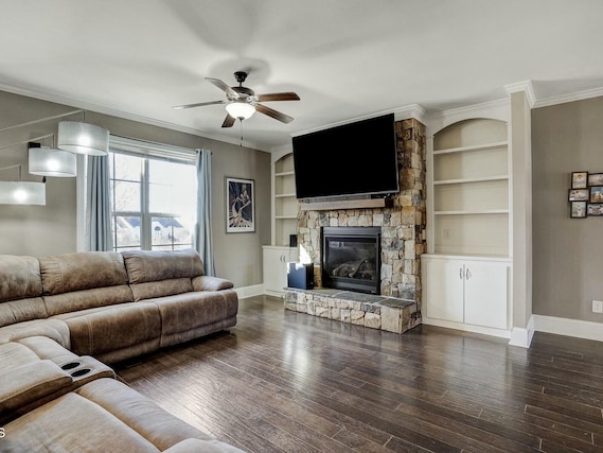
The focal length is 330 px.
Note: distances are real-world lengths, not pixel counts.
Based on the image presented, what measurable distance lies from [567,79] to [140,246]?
5.48 m

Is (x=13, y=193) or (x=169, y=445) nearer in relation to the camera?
(x=169, y=445)

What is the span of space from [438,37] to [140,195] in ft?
13.5

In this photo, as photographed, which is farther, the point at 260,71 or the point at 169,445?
the point at 260,71

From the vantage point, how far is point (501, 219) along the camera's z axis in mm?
4231

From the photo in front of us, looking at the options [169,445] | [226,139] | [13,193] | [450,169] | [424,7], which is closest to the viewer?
[169,445]

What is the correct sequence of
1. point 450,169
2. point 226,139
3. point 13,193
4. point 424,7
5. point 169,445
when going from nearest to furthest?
point 169,445 → point 424,7 → point 13,193 → point 450,169 → point 226,139

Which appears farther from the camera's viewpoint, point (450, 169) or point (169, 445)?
point (450, 169)

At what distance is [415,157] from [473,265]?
5.05 feet

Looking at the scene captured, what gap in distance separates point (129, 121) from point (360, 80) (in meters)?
3.13

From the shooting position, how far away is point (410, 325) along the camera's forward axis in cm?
418

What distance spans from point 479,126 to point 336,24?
286 cm

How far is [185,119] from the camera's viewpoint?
475 cm

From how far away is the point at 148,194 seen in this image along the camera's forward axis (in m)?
4.83

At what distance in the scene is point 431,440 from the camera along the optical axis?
2006mm

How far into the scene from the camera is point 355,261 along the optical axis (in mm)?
4977

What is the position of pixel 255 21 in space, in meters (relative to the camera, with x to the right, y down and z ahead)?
(-0.33, -1.49, 2.44)

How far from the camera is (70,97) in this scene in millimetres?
3921

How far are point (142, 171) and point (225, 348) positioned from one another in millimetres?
2781

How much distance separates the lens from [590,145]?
3.66 meters

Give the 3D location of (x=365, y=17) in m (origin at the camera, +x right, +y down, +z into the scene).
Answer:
(0.45, -1.49, 2.36)

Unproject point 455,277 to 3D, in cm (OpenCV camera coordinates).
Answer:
(192, 64, 412)

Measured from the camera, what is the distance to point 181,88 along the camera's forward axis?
366 centimetres
